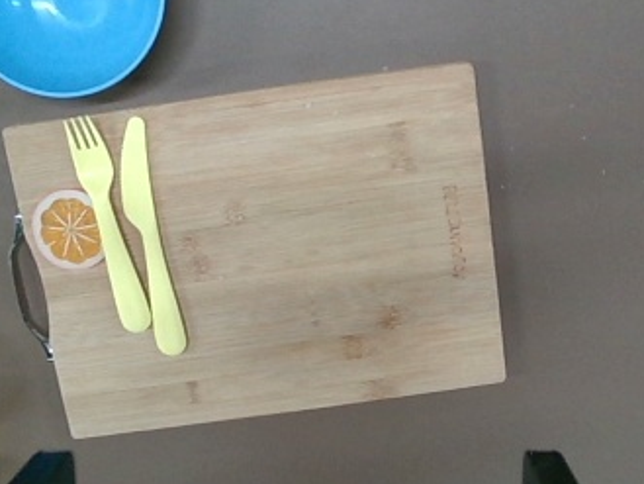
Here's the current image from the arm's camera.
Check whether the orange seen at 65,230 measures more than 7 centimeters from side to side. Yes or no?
No
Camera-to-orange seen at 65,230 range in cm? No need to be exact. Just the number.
53
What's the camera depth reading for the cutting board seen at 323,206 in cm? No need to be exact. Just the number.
53
